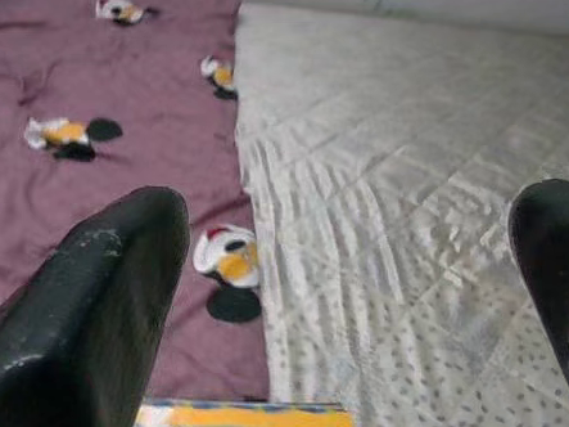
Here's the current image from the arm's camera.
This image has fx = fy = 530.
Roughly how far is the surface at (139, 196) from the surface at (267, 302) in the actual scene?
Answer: ~18.4in.
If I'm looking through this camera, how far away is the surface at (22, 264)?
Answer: ~20.3in.
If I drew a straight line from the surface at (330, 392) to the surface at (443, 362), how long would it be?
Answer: ~4.7in.
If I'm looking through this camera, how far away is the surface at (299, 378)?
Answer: ~19.1in.
